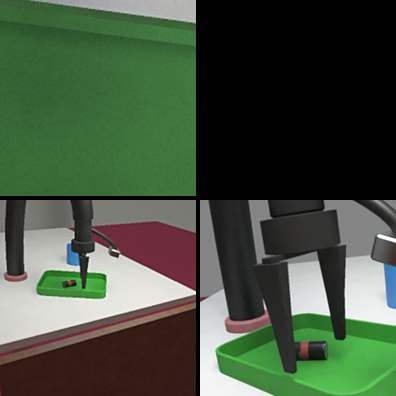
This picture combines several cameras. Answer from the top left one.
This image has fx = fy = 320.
Query: At what distance from the camera does the tray at (x=29, y=136) appear in cm? Round it.
Result: 16
Query: Can you tell how far point (x=78, y=144) is from the camera in cm? Round it.
Result: 16
Query: Could you work out the distance between point (x=76, y=117) and point (x=145, y=171) in cm? Round it.
Result: 4
Query: How far is point (x=145, y=171) from where the picture was taken in cm? Round it.
Result: 16
Query: How far into the scene is point (x=0, y=48), counting from the camera in cm? Round it.
Result: 15
